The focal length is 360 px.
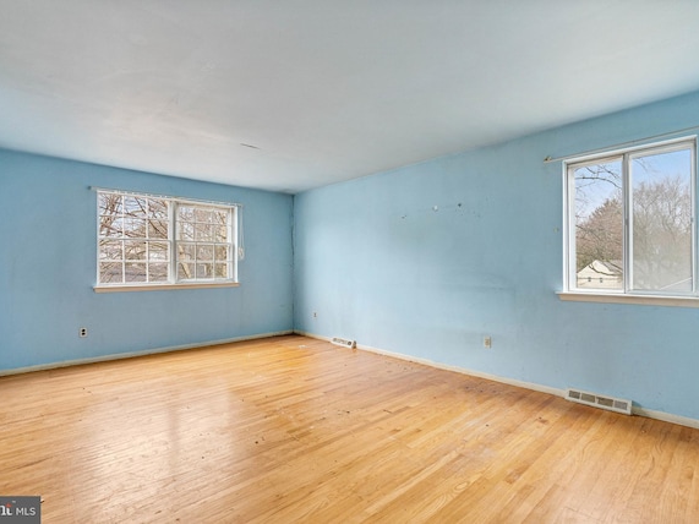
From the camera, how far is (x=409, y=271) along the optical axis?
15.1 feet

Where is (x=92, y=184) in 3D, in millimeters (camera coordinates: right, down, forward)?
(-3205, -969, 4473)

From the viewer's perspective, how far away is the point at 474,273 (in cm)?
396

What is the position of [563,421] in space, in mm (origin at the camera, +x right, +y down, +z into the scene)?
(1645, 1226, 2770)

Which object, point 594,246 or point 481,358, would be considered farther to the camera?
point 481,358

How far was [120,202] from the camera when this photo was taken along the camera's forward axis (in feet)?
15.6

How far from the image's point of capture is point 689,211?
2.76 meters

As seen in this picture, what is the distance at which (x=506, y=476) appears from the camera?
2.04 meters

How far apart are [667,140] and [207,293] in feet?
18.1

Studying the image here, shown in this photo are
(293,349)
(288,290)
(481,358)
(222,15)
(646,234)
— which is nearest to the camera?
(222,15)

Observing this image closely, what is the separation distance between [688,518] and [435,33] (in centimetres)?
274

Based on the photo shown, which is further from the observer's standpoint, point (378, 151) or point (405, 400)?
point (378, 151)

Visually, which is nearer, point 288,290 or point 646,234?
point 646,234

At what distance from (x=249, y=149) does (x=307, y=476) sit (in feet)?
10.7

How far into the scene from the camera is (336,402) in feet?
10.4

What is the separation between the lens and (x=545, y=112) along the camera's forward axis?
3.02m

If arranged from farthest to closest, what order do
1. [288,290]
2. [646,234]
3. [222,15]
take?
[288,290] > [646,234] > [222,15]

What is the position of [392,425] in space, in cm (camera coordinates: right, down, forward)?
(32, 122, 270)

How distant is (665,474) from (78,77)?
14.5 feet

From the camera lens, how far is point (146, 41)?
2.02m

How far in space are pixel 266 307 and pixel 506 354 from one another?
387 centimetres

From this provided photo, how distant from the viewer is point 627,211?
3051 millimetres

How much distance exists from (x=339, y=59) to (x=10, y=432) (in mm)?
3427
